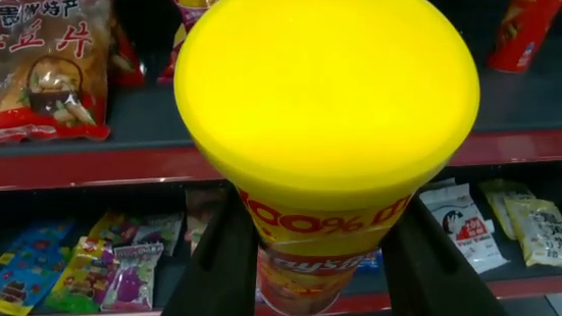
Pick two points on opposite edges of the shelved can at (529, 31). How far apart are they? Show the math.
True span ≈ 6.8 cm
Endpoints: (504, 18), (544, 39)
Span in pixels = sqrt((544 - 504)^2 + (39 - 18)^2) = 45 px
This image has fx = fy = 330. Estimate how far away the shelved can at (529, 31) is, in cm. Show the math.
Depth = focal length * true span / span in pixels = 330 * 6.8 / 45 = 49.9 cm
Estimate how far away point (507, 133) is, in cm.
41.4
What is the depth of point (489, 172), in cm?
91.3
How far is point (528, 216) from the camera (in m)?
0.82
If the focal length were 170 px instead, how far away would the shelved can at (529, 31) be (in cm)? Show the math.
Depth = focal length * true span / span in pixels = 170 * 6.8 / 45 = 25.7 cm
